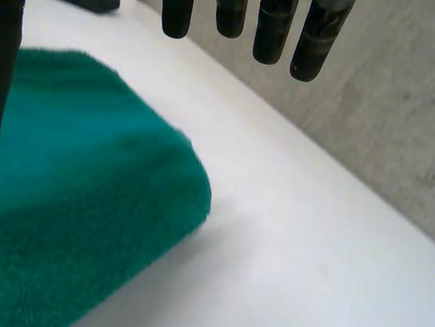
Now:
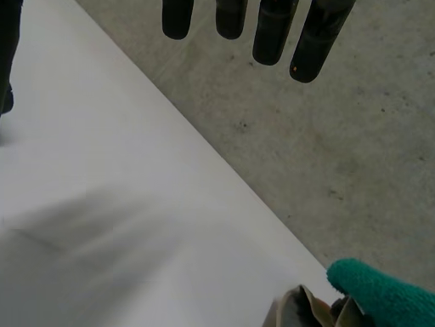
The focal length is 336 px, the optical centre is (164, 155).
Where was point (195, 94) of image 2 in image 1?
[359, 141]
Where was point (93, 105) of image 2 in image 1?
[266, 185]
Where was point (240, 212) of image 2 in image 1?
out of view
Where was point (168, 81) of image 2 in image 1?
[321, 128]
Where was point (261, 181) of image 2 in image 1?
out of view
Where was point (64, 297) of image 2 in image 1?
out of view
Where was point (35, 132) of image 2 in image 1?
[230, 245]
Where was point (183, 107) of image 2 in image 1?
[344, 157]
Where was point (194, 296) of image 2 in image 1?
out of view
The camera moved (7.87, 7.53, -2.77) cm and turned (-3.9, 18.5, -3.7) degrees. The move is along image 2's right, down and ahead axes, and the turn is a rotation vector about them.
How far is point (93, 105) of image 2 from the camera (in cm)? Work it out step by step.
In image 1: (266, 185)
Lens distortion: small
With the camera's turn undone = (266, 185) rotated by (3.9, -18.5, 3.7) degrees = (153, 164)
Shift in x = 153 − 93 = 60 px
Pixels from centre = 153 − 164 = -11 px
Depth = (focal length × move right − pixels from centre × move ahead) ÷ shift = (336 × 7.87 − (-11) × (-2.77)) ÷ 60 = (2644.32 − 30.47) ÷ 60 = 2613.85 ÷ 60 = 43.6 cm
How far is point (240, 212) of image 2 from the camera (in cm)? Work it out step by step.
In image 1: out of view, so can't triangulate
Depth by eye ≈ 52.3 cm
